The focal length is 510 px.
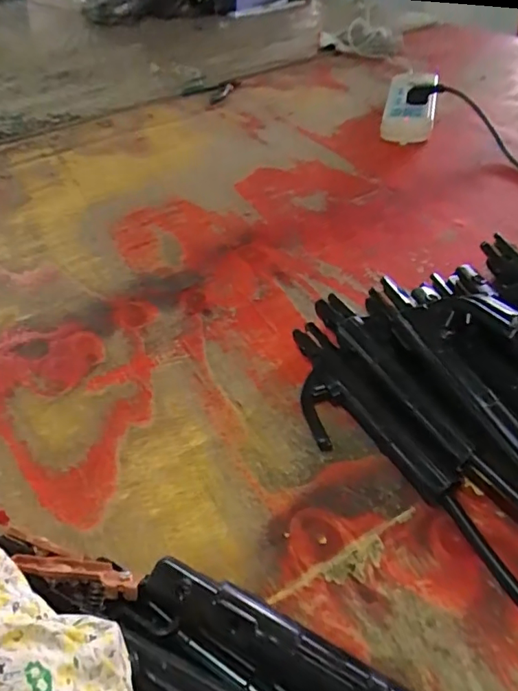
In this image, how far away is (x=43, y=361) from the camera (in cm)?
51.3

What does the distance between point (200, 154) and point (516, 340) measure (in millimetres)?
652

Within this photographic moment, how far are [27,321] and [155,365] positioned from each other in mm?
177

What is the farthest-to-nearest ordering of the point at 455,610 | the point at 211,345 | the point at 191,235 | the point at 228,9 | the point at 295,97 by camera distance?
the point at 228,9, the point at 295,97, the point at 191,235, the point at 211,345, the point at 455,610

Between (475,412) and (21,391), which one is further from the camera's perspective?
(21,391)

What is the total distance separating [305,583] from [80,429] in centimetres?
23.3

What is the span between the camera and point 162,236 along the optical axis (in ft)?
2.126

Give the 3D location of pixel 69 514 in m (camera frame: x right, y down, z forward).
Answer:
(-0.147, 0.130, 0.393)

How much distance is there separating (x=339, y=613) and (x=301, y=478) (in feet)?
0.325

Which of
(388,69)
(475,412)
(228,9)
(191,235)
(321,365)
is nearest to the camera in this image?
(475,412)

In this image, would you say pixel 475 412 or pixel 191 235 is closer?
pixel 475 412

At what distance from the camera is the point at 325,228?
62.1 centimetres

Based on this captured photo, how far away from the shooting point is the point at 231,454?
0.415 metres

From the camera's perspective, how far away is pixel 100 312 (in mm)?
560

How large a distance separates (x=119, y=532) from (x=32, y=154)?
729mm

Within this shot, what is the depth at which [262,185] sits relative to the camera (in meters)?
0.716

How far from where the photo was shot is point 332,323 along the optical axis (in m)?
0.467

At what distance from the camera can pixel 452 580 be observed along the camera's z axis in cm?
33.6

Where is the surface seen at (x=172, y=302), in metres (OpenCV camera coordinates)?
(-0.094, -0.047, 0.556)

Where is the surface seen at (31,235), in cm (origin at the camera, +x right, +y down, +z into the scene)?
(-29.6, -14.3, 66.3)

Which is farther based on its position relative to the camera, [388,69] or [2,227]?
[388,69]

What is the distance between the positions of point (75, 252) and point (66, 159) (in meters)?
0.293

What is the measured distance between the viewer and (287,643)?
0.923ft
